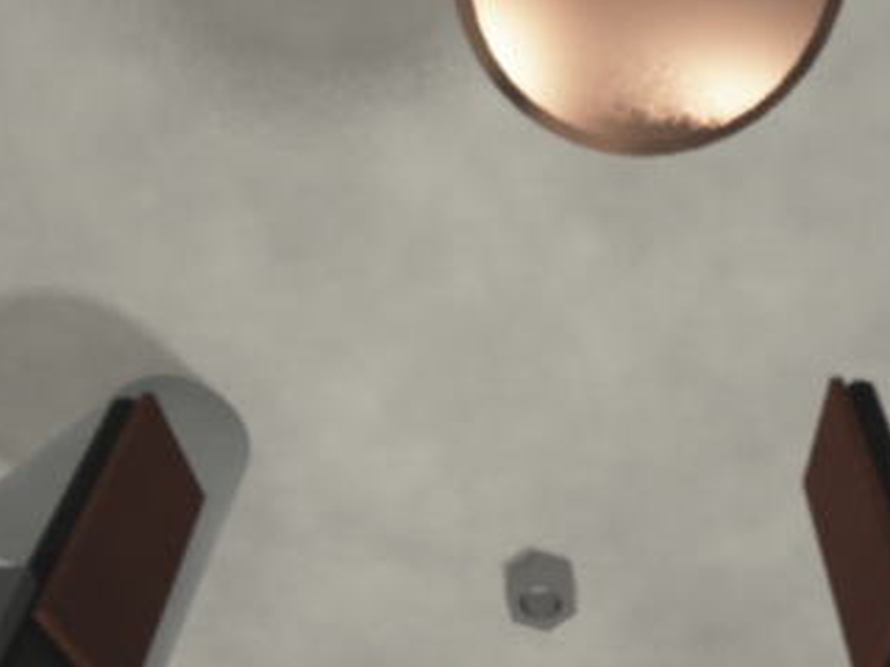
Operator: Quick one: lateral offset from the jaws to the surface at <70, 182>?
Robot: Estimate: 16 centimetres to the left.
Operator: Please report the distance between the fingertips and the nut.
Robot: approx 26 centimetres
Operator: How far forward of the tool tip is the surface at <70, 182>, along the tool axis?
Robot: 16 centimetres from the fingertips.
Operator: Test item: indicate whether the surface at <621, 346> is located left or right of the gripper.
Robot: Right, judging by the image.
